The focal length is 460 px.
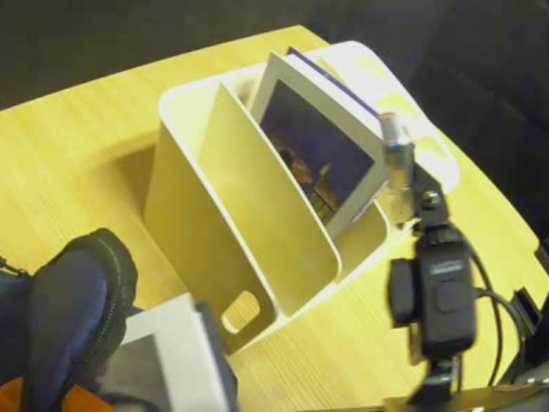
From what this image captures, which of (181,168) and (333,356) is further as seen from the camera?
(333,356)

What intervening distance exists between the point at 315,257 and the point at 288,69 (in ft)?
0.67

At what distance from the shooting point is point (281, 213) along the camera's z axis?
1.558 ft

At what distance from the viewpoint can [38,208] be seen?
1.590 feet

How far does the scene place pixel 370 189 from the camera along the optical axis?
42.9cm

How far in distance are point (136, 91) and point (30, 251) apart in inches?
13.59

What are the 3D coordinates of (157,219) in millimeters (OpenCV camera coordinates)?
(-134, 17, 504)

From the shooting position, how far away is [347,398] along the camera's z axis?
50.4 centimetres

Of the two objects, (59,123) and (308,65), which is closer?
(308,65)

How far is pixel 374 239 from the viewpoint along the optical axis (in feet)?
1.68

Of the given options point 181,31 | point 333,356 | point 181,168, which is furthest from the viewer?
point 181,31

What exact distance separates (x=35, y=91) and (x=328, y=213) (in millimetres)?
430

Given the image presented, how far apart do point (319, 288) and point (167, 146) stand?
0.738ft

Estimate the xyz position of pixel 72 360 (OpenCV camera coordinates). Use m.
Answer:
(-0.059, 0.056, 0.125)

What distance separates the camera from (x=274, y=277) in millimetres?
520

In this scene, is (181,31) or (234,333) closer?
(234,333)

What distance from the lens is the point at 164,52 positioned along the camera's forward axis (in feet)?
2.29

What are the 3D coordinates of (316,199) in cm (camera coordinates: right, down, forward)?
(4.7, -0.7, 48.9)

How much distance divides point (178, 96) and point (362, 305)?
374 mm

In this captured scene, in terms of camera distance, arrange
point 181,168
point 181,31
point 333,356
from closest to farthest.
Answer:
point 181,168
point 333,356
point 181,31

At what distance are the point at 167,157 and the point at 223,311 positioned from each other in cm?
18.6

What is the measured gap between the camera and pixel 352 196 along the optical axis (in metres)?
0.45

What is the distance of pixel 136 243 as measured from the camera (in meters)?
0.51
